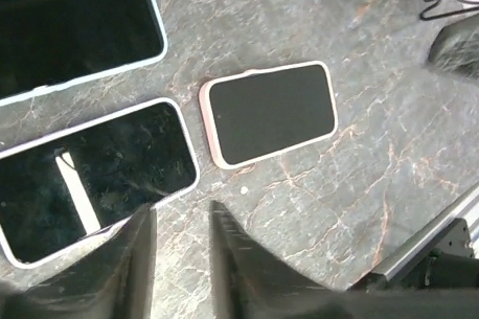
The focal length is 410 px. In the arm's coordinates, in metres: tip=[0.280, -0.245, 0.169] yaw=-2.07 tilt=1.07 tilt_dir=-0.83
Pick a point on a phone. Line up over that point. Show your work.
Phone: at (58, 189)
Spot straight below the gripper: (73, 211)
Gap right in the picture: about -0.011 m
Gap up in the picture: about 0.014 m
Picture right, in the arm's axes = (cos(yaw), sin(yaw)) = (cos(-2.07), sin(-2.07)) = (-0.479, -0.878)
Picture up, in the arm's axes = (-sin(yaw), cos(yaw)) = (0.878, -0.479)
Move = gap right * picture right + gap up * picture up = -0.011 * (-0.479, -0.878) + 0.014 * (0.878, -0.479) = (0.018, 0.003) m
New position = tip + move = (0.280, -0.245) + (0.018, 0.003) = (0.298, -0.242) m
Distance to move = sqrt(0.018^2 + 0.003^2) = 0.018 m
Already lined up (within 0.02 m)? 0.018 < 0.02, so yes
